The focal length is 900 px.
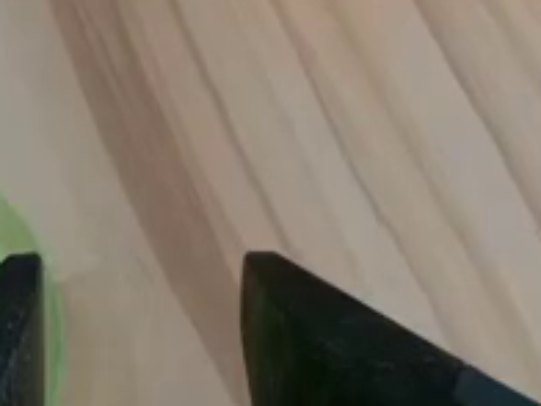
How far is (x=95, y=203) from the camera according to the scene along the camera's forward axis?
1.171 ft

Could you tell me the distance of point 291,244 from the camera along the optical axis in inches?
14.23

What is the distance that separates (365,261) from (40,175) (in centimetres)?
13.2

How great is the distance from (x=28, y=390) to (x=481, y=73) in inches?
12.95

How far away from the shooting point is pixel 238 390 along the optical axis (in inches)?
13.52

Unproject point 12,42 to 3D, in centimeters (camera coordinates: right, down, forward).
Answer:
(-11.1, -6.9, 37.3)

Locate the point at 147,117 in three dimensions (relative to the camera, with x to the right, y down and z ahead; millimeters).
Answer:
(-51, -35, 369)

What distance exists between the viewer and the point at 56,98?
1.206 ft

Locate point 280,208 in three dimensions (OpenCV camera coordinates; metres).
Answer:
(0.002, 0.002, 0.365)

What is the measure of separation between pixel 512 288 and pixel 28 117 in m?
0.199

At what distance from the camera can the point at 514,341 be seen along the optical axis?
14.21 inches

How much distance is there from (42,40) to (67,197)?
0.237 ft

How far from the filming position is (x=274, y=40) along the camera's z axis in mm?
386

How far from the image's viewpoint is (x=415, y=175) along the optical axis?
375mm

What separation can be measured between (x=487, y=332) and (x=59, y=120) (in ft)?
0.600

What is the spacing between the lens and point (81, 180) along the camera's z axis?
35.9 cm

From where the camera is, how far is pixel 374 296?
35.9 cm
